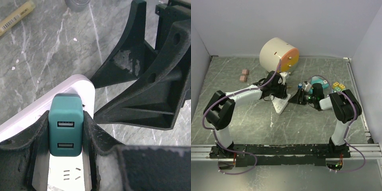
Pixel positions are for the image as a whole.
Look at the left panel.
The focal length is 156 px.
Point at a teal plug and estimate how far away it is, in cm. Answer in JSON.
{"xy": [65, 131], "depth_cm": 11.4}
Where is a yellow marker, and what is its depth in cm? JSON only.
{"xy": [1, 27], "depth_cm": 18.3}
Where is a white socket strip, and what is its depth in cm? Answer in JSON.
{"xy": [78, 85], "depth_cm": 15.3}
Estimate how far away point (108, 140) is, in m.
0.082
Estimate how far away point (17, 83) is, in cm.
20.4
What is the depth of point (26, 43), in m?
0.202
